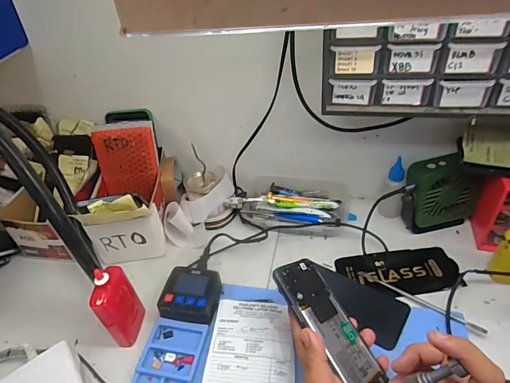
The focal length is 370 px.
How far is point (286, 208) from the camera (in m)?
0.594
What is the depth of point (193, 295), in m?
0.477
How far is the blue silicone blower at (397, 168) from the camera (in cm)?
55.7
